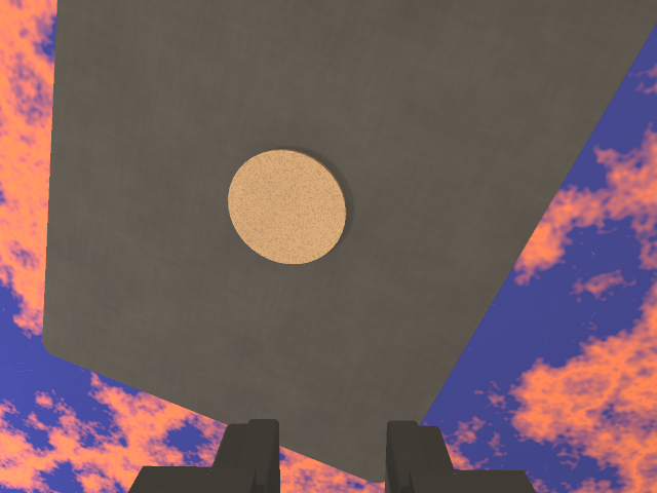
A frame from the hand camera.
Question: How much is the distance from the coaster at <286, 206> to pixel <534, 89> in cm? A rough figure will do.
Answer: 20 centimeters

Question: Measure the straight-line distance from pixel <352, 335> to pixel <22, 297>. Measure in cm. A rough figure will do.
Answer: 34 centimeters

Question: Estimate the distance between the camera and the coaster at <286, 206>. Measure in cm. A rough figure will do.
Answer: 39 centimeters

